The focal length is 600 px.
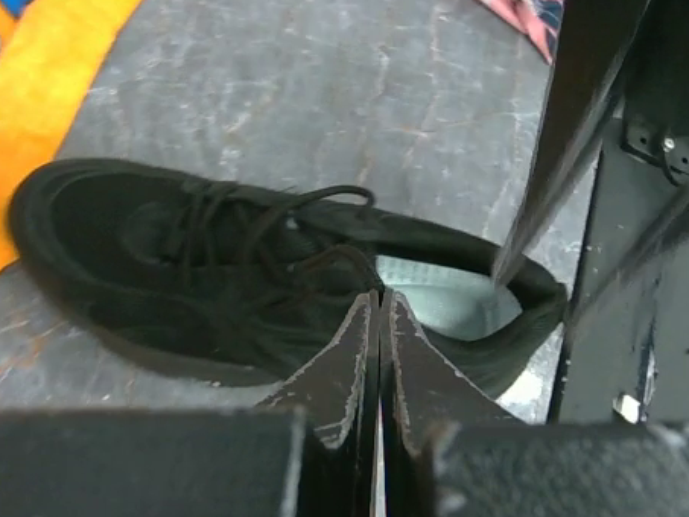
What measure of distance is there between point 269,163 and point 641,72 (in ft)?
0.809

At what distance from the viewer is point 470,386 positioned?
9.0 centimetres

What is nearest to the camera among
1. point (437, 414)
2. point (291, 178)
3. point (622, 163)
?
point (437, 414)

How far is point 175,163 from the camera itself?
0.364 metres

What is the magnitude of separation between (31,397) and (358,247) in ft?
0.620

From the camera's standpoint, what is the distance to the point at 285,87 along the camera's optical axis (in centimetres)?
39.4

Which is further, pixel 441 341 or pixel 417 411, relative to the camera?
pixel 441 341

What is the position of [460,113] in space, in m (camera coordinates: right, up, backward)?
(0.084, 0.105, -0.422)

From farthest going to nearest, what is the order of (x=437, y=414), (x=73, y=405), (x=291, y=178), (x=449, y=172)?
(x=449, y=172), (x=291, y=178), (x=73, y=405), (x=437, y=414)

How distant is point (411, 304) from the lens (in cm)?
32.3

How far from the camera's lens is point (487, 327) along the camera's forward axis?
324 mm

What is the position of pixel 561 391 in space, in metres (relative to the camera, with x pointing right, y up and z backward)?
(0.143, -0.088, -0.387)

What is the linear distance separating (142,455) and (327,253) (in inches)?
8.89

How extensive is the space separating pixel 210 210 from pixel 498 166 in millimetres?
229

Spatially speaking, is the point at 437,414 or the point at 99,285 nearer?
the point at 437,414

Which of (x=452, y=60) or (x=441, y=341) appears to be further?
(x=452, y=60)

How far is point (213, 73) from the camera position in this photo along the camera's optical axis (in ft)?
1.259

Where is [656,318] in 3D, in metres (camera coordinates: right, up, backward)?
(0.224, -0.043, -0.414)

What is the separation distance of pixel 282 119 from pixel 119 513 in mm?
371

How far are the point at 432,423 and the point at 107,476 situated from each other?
4.8 centimetres

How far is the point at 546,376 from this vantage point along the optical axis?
0.387m

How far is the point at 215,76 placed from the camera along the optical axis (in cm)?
38.4

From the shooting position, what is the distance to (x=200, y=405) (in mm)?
333
